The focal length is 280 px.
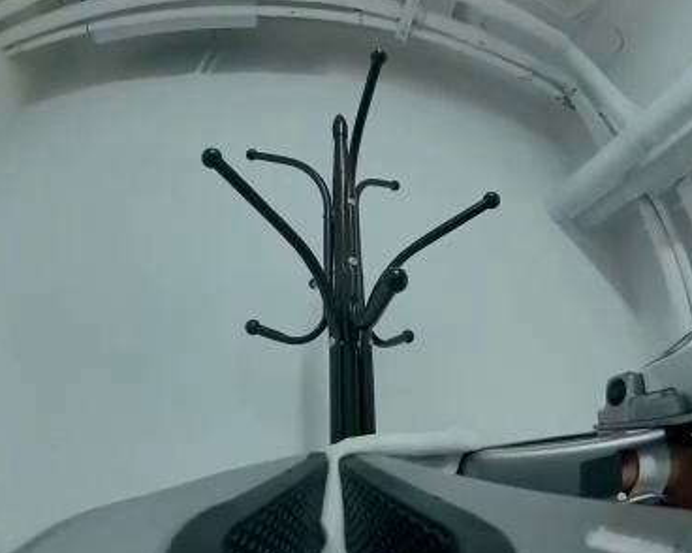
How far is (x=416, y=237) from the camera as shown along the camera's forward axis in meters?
0.943

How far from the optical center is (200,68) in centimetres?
117.1

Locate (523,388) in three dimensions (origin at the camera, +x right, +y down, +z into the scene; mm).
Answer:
(584, 348, 796)

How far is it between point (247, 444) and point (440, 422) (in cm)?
51.9

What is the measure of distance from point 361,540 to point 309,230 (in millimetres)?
837

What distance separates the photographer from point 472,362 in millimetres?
797

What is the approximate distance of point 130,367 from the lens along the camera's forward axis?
1.953 ft

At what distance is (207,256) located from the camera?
0.768m

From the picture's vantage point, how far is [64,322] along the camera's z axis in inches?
23.44

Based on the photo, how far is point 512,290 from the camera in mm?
945

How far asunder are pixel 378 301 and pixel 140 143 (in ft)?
3.884

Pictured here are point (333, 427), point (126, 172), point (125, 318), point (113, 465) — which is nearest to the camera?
point (333, 427)

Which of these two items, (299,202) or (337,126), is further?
(299,202)

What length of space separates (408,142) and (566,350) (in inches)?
40.76

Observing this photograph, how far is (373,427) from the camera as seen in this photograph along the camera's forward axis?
11.38 inches

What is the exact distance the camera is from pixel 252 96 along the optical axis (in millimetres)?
1113

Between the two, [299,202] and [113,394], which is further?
[299,202]

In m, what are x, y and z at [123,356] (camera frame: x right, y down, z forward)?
(-0.588, 0.196, 0.602)

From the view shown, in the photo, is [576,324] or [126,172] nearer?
[126,172]

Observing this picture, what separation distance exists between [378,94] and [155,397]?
150.6 centimetres

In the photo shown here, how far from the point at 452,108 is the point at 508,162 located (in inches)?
16.03

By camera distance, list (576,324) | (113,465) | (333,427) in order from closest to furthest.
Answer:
1. (333,427)
2. (113,465)
3. (576,324)

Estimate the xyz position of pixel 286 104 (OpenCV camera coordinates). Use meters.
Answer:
(-0.242, -0.740, 1.122)
